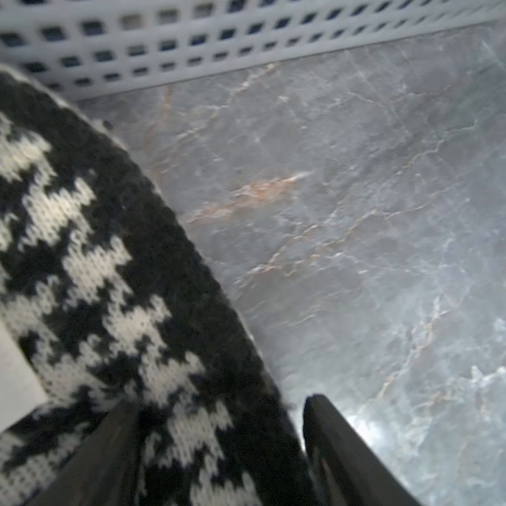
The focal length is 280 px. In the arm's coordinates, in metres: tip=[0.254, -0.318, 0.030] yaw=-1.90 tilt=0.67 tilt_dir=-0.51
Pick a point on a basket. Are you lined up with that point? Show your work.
Basket: at (96, 48)
Where the gripper would land, going straight down: (217, 409)
Offset right in the picture ~ -0.042 m
Offset up in the picture ~ 0.111 m
Picture right, in the arm's axes = (cos(yaw), sin(yaw)) = (cos(-1.90), sin(-1.90)) = (-0.323, -0.946)
Picture up, in the arm's axes = (-sin(yaw), cos(yaw)) = (0.946, -0.323)
Move = offset right * picture right + offset up * picture up = -0.042 * (-0.323, -0.946) + 0.111 * (0.946, -0.323) = (0.119, 0.004) m
Goal = tip + move = (0.254, -0.318) + (0.119, 0.004) = (0.373, -0.314) m
Length of the move = sqrt(0.119**2 + 0.004**2) = 0.119 m
Lined up (within 0.02 m)? 0.119 >= 0.02, so no
